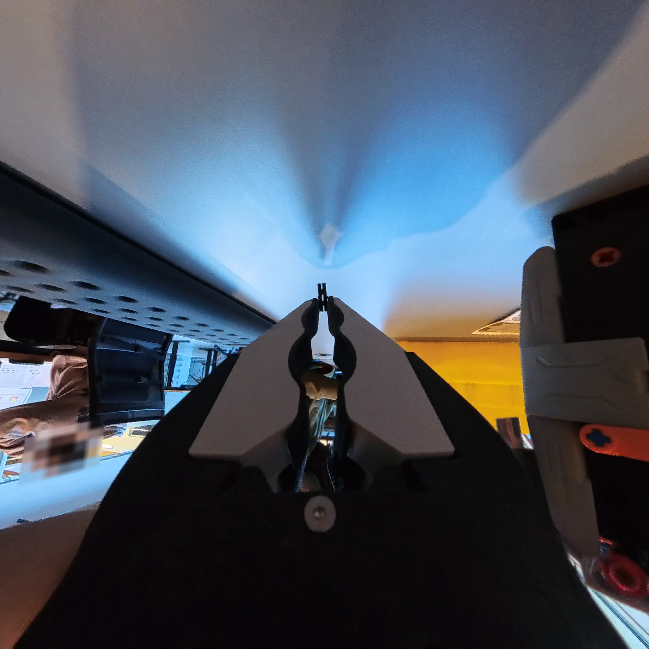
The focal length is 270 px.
- Tell me: the surface at (230, 399) or the surface at (253, 263), which is nearer the camera? Return JSON.
- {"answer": "surface at (230, 399)"}
- Tell me: the surface at (620, 395) or the surface at (496, 23), which is nearer the camera? Return JSON.
- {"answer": "surface at (496, 23)"}
- Tell me: the surface at (208, 174) or the surface at (78, 400), which is nearer the camera? Return JSON.
- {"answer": "surface at (208, 174)"}
- depth from camera for the surface at (233, 460)
Measure in inches. Return JSON.
- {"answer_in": 2.5}
- Estimate how far the surface at (78, 400) lies from the surface at (253, 263) in the physical scene. Measure in inches. Return JSON.
- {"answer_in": 68.4}
- I'm wondering how far the surface at (230, 399) is from the surface at (496, 23). Measure in inches. Return JSON.
- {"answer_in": 4.0}
